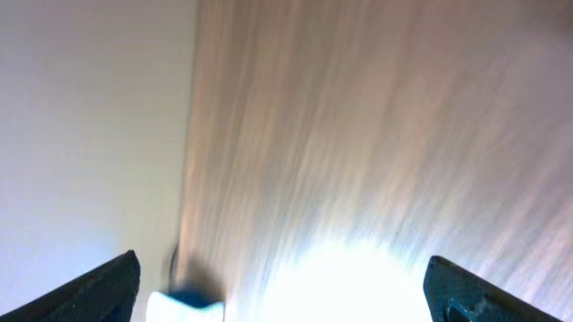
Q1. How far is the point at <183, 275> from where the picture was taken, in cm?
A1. That's 61.2 cm.

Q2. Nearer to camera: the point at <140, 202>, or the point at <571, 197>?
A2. It's the point at <571, 197>.

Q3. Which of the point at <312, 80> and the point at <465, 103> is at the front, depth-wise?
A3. The point at <465, 103> is closer to the camera.

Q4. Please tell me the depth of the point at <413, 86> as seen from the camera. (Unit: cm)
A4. 29.9 cm.

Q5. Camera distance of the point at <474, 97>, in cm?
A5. Roughly 27.0 cm from the viewpoint.

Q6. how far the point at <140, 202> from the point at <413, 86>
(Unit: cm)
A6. Best guess: 46.2 cm.

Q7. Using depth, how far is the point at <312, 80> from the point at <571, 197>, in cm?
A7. Best guess: 26.9 cm.

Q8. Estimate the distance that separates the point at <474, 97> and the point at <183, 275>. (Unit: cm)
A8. 59.5 cm

